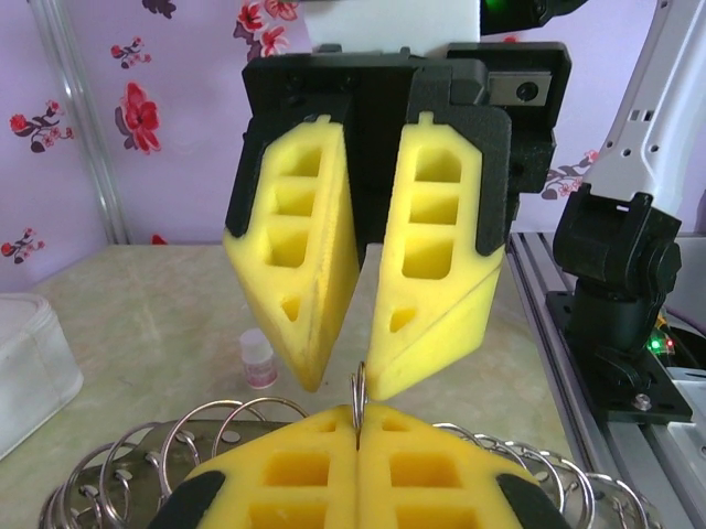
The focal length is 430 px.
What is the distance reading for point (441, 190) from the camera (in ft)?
0.33

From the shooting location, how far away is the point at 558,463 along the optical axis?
0.962 ft

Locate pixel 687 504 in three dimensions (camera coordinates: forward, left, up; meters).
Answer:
(0.273, -0.212, -0.152)

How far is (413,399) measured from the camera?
0.38 m

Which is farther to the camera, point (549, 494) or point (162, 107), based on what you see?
point (162, 107)

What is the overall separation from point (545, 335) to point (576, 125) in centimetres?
35.1

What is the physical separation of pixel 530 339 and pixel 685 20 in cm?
29.1

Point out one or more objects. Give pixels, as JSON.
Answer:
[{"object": "thin metal keyring", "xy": [356, 388]}]

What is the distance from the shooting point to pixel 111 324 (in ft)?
1.75

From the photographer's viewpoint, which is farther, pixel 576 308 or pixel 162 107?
pixel 162 107

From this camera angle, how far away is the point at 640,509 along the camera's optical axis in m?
0.26

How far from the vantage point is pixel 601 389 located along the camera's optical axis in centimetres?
35.7

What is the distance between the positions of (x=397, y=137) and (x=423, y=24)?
0.114 feet

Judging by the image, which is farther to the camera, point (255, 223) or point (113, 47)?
point (113, 47)

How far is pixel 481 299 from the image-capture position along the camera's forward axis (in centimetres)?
9.4

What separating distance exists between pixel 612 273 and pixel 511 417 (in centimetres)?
14.0

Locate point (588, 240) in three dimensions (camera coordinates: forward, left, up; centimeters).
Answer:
(35.2, -19.3, 1.9)

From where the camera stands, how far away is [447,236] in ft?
0.31
